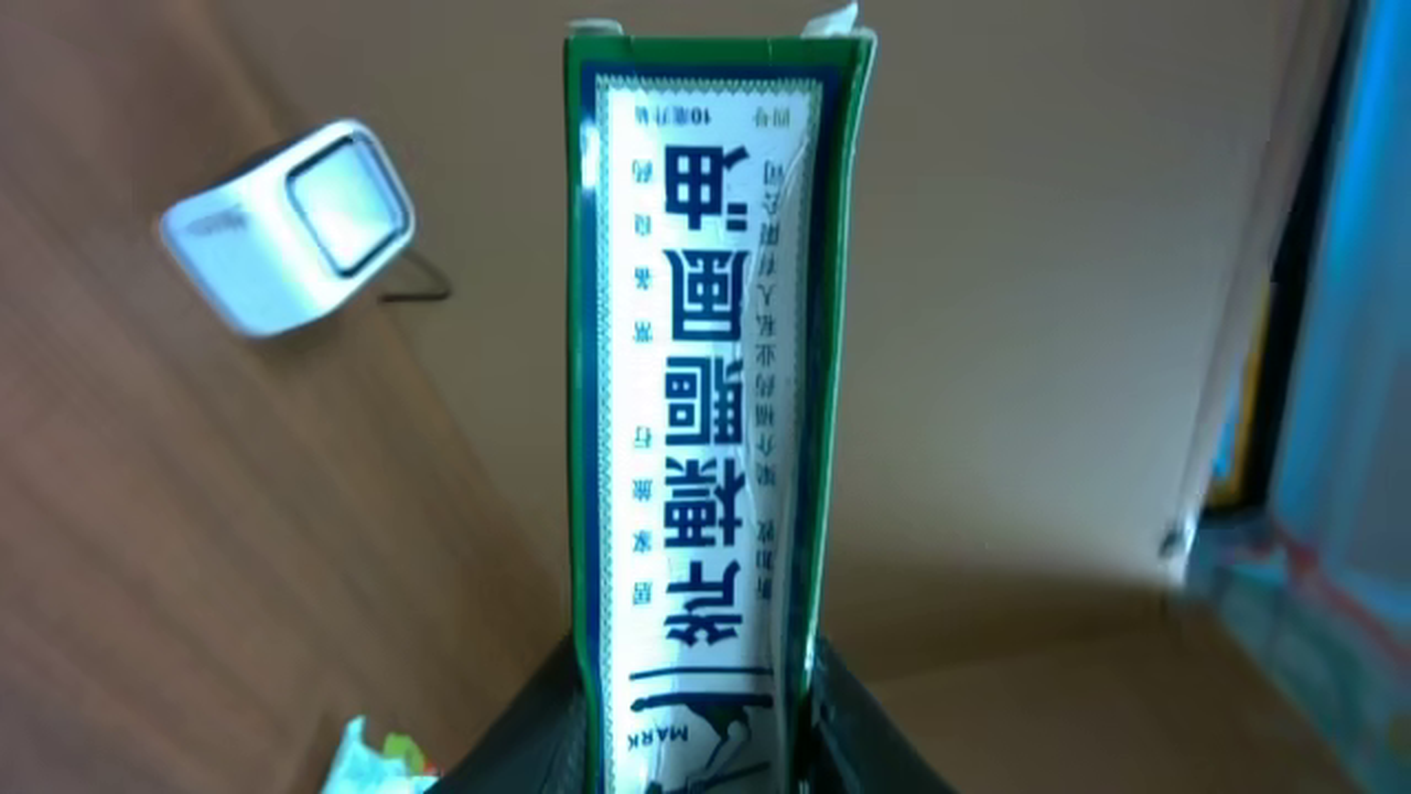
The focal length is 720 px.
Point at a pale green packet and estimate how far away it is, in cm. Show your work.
Location: (713, 120)
Opposite edges: (569, 402), (834, 399)
Apparent span = sqrt((834 - 569)^2 + (402 - 399)^2) = 265 px
Real span: about 2.7 cm
Depth = focal length * real span / apparent span = 720 * 2.7 / 265 = 7.3 cm
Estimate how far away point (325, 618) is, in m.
0.454
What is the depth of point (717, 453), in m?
0.075
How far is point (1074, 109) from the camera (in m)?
0.542
